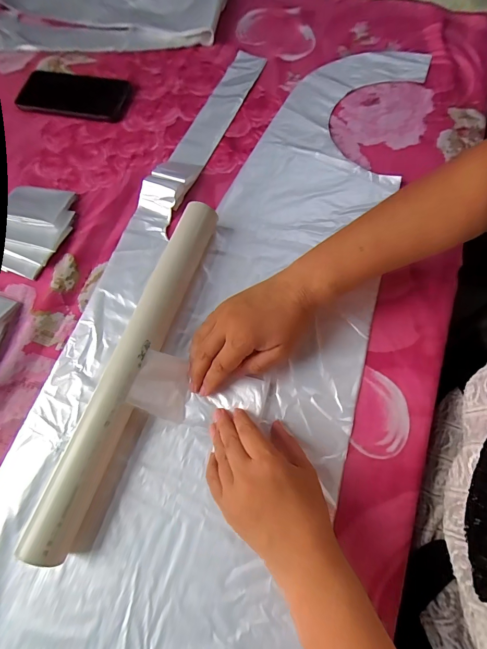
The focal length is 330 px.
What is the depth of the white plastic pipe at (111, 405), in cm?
32.5
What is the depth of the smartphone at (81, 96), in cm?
49.5
